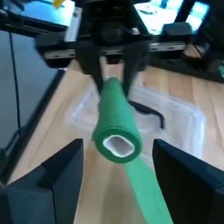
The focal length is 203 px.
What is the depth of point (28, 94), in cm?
139.9
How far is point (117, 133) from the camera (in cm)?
13.6
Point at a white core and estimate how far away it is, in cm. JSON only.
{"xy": [117, 144], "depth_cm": 14.1}
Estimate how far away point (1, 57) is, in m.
1.624
